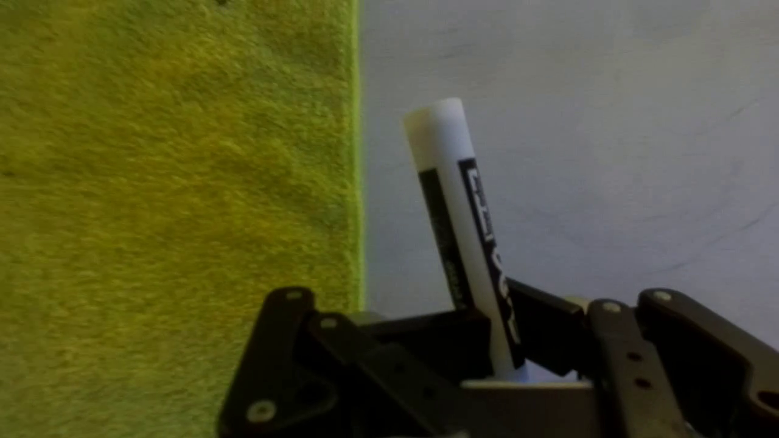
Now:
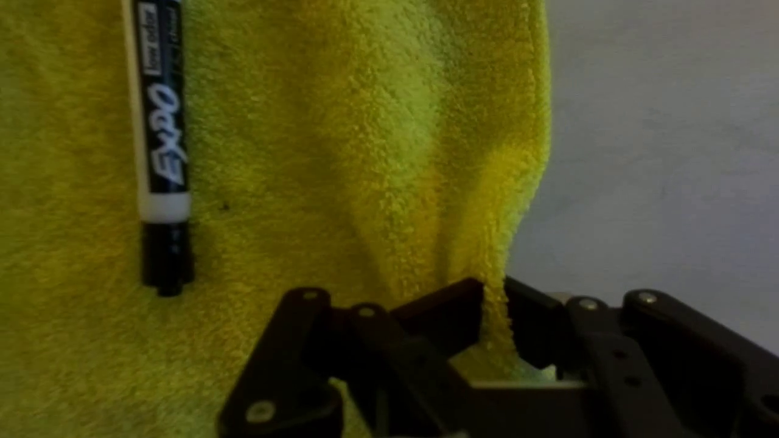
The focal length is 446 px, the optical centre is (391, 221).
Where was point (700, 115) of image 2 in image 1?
[516, 196]
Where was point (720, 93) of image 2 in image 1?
[533, 181]
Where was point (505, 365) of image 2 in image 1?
hidden
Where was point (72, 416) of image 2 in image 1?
out of view
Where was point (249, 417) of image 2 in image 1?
on the gripper
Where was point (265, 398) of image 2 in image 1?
on the gripper
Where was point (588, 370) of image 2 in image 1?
on the gripper
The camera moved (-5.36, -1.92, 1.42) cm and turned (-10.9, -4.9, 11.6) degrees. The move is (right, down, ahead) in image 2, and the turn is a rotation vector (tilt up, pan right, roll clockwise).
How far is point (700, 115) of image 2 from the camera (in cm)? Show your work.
In image 1: (516, 196)
Lens distortion: small
With the camera's turn undone = (516, 196) rotated by (10.9, 4.9, -11.6) degrees = (546, 77)
Disparity in x = 546 − 700 = -154 px
Pixels from centre = 546 − 391 = 155 px
Depth = (focal length × move right − pixels from centre × move ahead) / disparity = (446 × (-5.36) − 155 × 1.42) / (-154) = (-2390.56 − 220.1) / (-154) = -2610.66 / (-154) = 17.0 cm
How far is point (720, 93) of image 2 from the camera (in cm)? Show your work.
In image 1: (533, 181)
Lens distortion: small
With the camera's turn undone = (533, 181) rotated by (10.9, 4.9, -11.6) degrees = (562, 56)
Disparity in x = 562 − 720 = -158 px
Pixels from centre = 562 − 391 = 171 px
Depth = (focal length × move right − pixels from centre × move ahead) / disparity = (446 × (-5.36) − 171 × 1.42) / (-158) = (-2390.56 − 242.82) / (-158) = -2633.38 / (-158) = 16.7 cm
